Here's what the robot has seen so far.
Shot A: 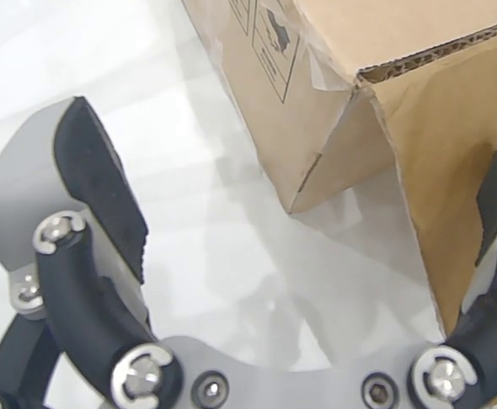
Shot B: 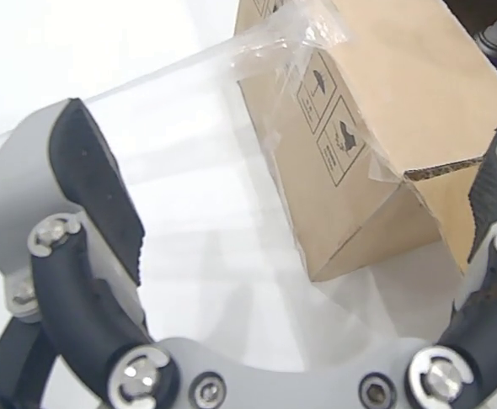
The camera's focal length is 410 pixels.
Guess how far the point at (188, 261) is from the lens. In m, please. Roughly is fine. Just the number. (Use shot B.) 0.32
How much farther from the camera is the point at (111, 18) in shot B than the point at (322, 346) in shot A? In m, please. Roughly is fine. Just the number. 0.16
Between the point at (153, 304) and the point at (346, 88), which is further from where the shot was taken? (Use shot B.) point at (153, 304)
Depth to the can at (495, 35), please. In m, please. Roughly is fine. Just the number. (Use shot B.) 0.32
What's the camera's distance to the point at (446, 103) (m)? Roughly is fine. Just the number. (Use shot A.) 0.11
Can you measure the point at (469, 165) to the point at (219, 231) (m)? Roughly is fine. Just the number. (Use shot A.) 0.17
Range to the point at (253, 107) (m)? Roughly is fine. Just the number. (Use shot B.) 0.36
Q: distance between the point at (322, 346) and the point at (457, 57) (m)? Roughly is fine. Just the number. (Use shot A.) 0.19
